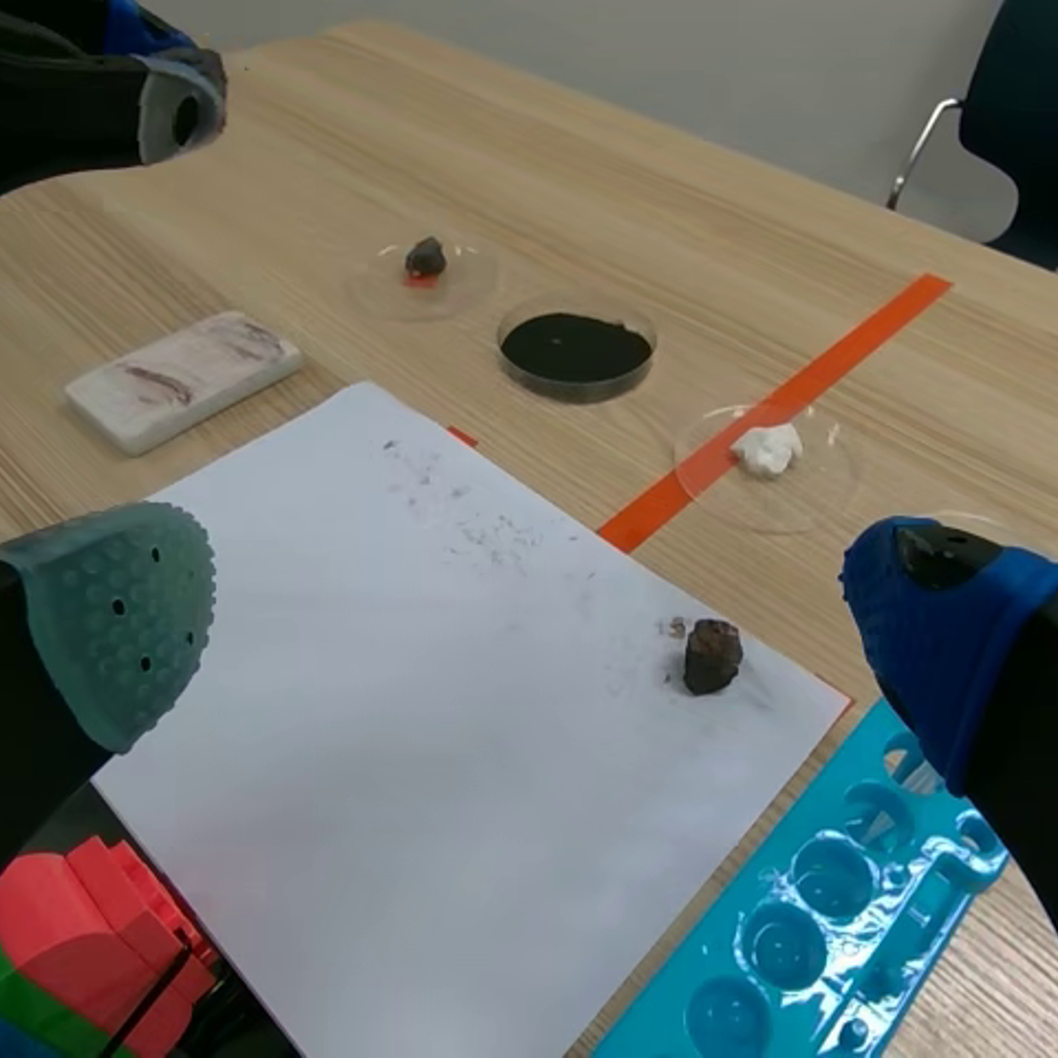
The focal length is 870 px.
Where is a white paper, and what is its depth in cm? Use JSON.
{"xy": [437, 792], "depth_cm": 30.7}
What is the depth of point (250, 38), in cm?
111.5
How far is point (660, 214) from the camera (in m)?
0.61
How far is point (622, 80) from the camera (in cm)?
125.2
